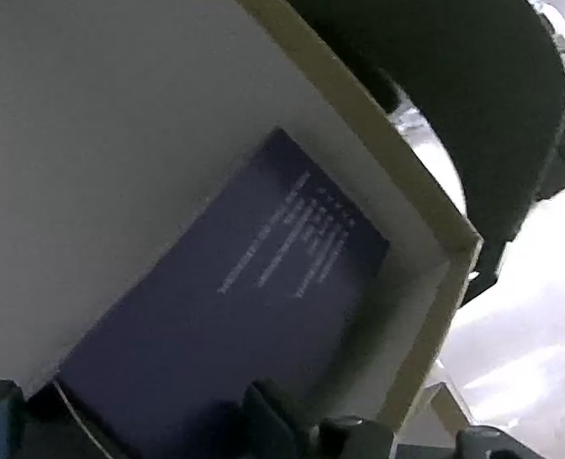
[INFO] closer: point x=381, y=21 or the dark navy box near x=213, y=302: dark navy box near x=213, y=302
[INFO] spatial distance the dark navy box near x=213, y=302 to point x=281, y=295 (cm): 3
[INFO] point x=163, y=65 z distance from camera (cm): 26
